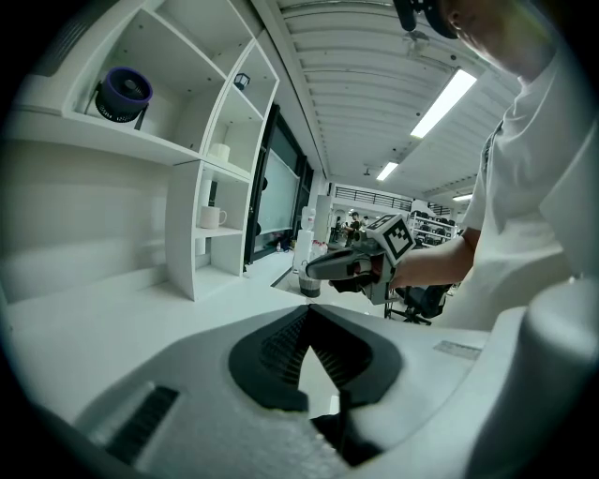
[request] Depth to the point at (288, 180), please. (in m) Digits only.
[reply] 2.77
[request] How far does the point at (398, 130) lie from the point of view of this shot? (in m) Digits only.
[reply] 1.77
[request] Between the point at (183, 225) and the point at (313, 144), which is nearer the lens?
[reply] point at (183, 225)
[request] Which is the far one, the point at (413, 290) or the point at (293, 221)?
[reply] point at (293, 221)
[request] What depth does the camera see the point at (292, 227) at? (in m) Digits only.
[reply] 3.41
